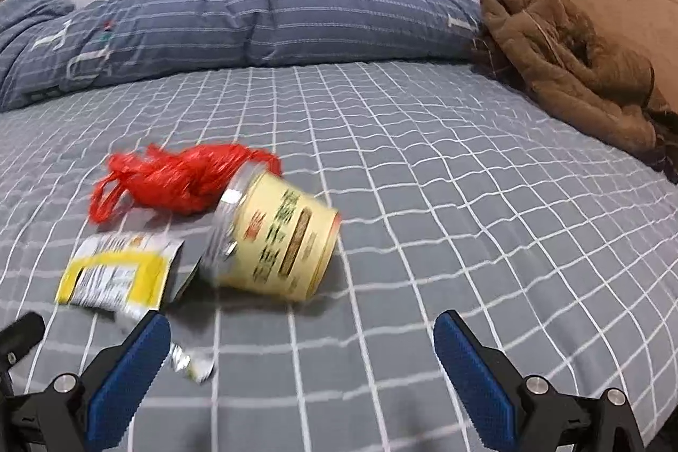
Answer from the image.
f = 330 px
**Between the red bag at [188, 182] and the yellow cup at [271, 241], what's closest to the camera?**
the yellow cup

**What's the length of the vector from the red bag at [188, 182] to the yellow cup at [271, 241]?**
0.12 meters

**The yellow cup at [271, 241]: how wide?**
0.07 meters

